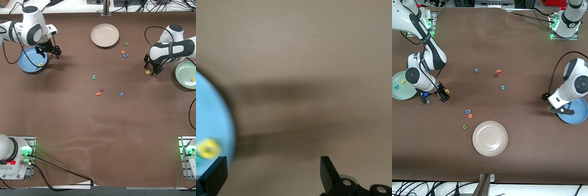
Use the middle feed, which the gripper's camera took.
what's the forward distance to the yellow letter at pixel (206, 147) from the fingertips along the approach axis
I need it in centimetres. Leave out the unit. 4.8
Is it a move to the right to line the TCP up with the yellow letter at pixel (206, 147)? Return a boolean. false
